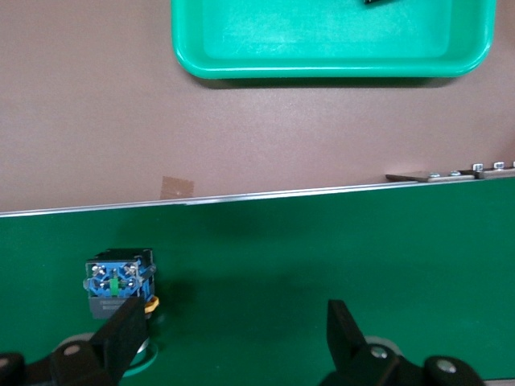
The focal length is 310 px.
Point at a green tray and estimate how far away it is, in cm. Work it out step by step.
Position in the image: (224, 38)
Edges: (173, 39), (492, 39)
Span in the image = 492 - 173 = 319 px
Physical span: about 25.1 cm
Depth = focal length * physical span / span in the image = 310 * 25.1 / 319 = 24.4 cm
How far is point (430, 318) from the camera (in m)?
0.223
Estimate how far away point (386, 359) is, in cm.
10.0
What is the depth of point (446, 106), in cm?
27.3
